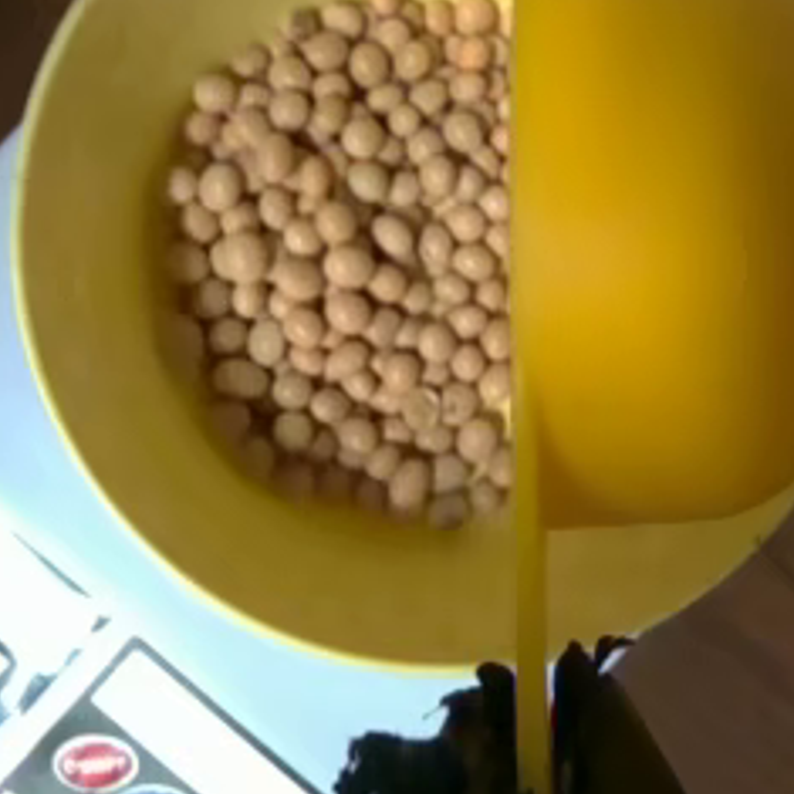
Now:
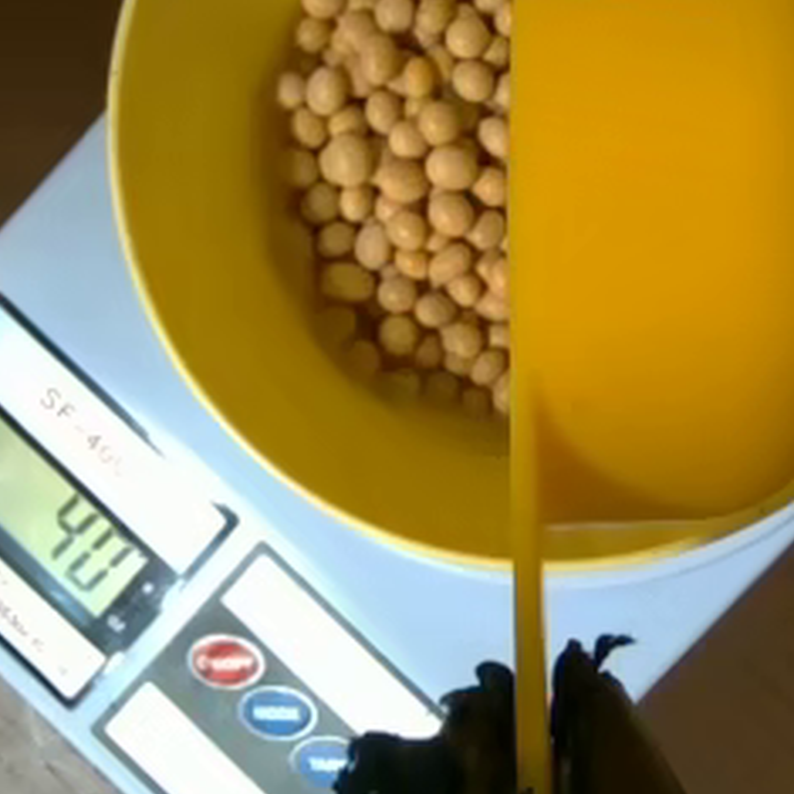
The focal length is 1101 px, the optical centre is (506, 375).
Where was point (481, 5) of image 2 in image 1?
[374, 105]
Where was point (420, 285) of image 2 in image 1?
[315, 381]
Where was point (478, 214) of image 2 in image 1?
[373, 312]
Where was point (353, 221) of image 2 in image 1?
[245, 317]
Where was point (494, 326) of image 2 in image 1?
[388, 419]
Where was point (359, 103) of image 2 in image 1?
[253, 199]
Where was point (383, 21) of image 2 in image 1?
[277, 119]
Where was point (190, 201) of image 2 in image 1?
[89, 304]
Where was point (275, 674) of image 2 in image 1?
[150, 772]
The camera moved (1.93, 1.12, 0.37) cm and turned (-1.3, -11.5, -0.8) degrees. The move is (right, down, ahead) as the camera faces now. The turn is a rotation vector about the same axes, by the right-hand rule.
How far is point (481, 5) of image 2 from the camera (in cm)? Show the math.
Match in image 1: (374, 105)
Lens distortion: small
With the camera's turn undone = (374, 105) rotated by (1.3, 11.5, 0.8) degrees = (600, 79)
Shift in x = 600 - 481 = 119 px
Pixels from centre = 600 - 506 = 94 px
Depth = (focal length * move right - pixels from centre * move ahead) / shift = (1101 * 1.93 - 94 * 0.37) / 119 = (2124.93 - 34.78) / 119 = 2090.15 / 119 = 17.6 cm
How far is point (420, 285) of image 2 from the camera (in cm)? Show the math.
Match in image 1: (315, 381)
Lens distortion: small
With the camera's turn undone = (315, 381) rotated by (1.3, 11.5, 0.8) degrees = (538, 355)
Shift in x = 538 - 420 = 118 px
Pixels from centre = 538 - 506 = 32 px
Depth = (focal length * move right - pixels from centre * move ahead) / shift = (1101 * 1.93 - 32 * 0.37) / 118 = (2124.93 - 11.84) / 118 = 2113.09 / 118 = 17.9 cm
